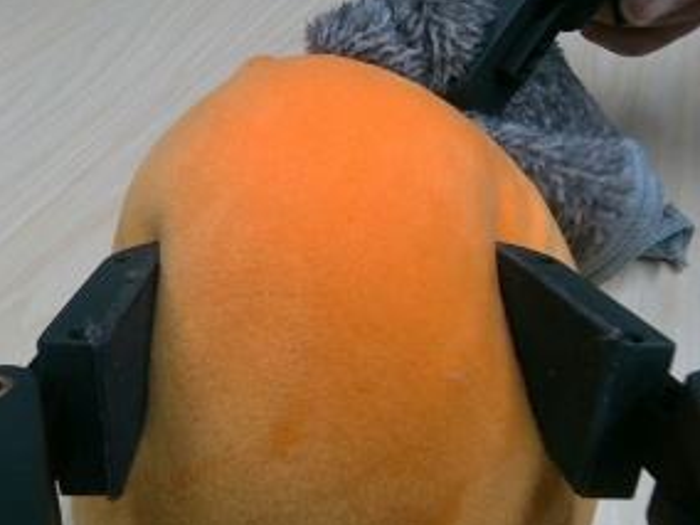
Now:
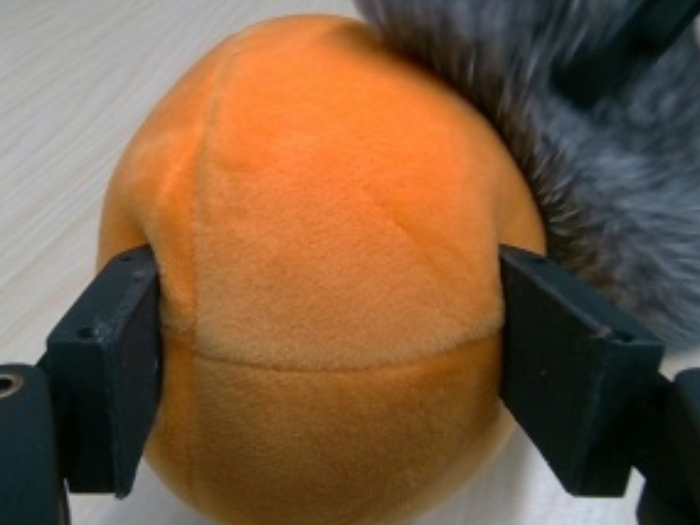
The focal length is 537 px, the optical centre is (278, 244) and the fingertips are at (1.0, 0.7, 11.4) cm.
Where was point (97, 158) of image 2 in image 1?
[103, 112]
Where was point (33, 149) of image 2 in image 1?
[37, 102]
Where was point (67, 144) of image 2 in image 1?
[72, 98]
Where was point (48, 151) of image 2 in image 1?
[53, 104]
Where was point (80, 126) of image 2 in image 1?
[84, 82]
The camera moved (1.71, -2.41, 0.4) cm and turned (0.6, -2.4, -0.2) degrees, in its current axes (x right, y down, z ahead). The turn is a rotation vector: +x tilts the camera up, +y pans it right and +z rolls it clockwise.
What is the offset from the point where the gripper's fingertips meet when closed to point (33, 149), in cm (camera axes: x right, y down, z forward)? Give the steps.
In image 1: (37, 102)
Lens distortion: small
With the camera's turn undone = (37, 102) rotated by (-0.6, 2.4, 0.2) degrees = (65, 110)
Parallax in y = 110 − 149 = -39 px
Pixels from centre = 110 − 244 = -134 px
Depth = (focal length × move down − pixels from centre × move ahead) ÷ parallax = (537 × (-2.41) − (-134) × 0.4) ÷ (-39) = (-1294.17 − (-53.6)) ÷ (-39) = -1240.57 ÷ (-39) = 31.8 cm
Right of the camera = (x − centre x) × depth ÷ focal length = (33 − 278) × 31.8 ÷ 537 = -14.5 cm
Down from the camera = (y − centre y) × depth ÷ focal length = (149 − 244) × 31.8 ÷ 537 = -5.6 cm
Offset = (right, down, depth) − fingertips = (-14.5, -5.6, 31.8) − (1.0, 0.7, 11.4) = (-15.5, -6.3, 20.4) cm
If I closed now, would that point be between the fingertips? no
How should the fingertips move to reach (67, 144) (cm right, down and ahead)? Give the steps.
In image 1: (72, 98)
Lens distortion: small
With the camera's turn undone = (72, 98) rotated by (-0.6, 2.4, 0.2) degrees = (98, 105)
Parallax in y = 105 − 144 = -39 px
Pixels from centre = 105 − 244 = -139 px
Depth = (focal length × move down − pixels from centre × move ahead) ÷ parallax = (537 × (-2.41) − (-139) × 0.4) ÷ (-39) = (-1294.17 − (-55.6)) ÷ (-39) = -1238.57 ÷ (-39) = 31.8 cm
Right of the camera = (x − centre x) × depth ÷ focal length = (67 − 278) × 31.8 ÷ 537 = -12.5 cm
Down from the camera = (y − centre y) × depth ÷ focal length = (144 − 244) × 31.8 ÷ 537 = -5.9 cm
Offset = (right, down, depth) − fingertips = (-12.5, -5.9, 31.8) − (1.0, 0.7, 11.4) = (-13.5, -6.6, 20.4) cm
If I closed now, would that point be between the fingertips? no
